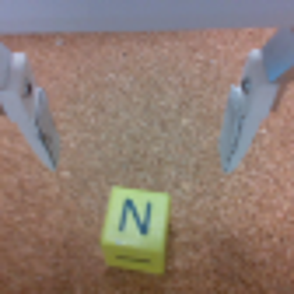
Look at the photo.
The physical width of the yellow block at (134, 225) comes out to 3.2 centimeters.
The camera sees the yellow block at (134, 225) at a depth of 20.2 centimeters.
